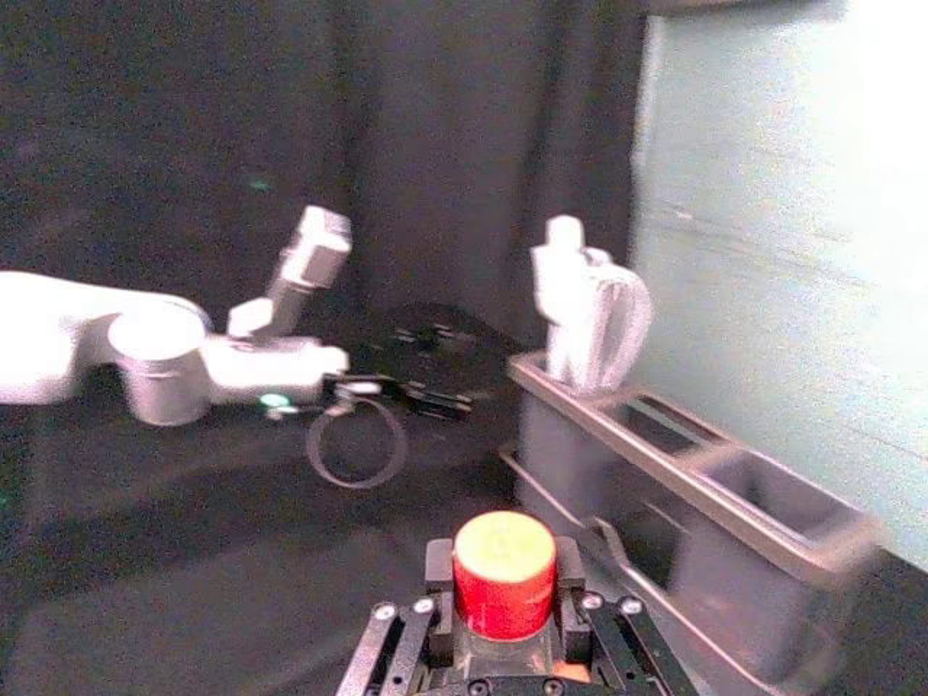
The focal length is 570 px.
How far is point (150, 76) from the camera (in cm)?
70.5
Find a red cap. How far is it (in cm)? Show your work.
Pixel: (503, 550)
Edges: (504, 512), (504, 640)
Span in the image = 640 − 512 = 128 px
True span ≈ 3.0 cm
Distance from the camera = focal length × true span / span in the image = 570 × 3.0 / 128 = 13.4 cm
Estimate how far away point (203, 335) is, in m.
0.445
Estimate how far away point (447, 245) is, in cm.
97.2
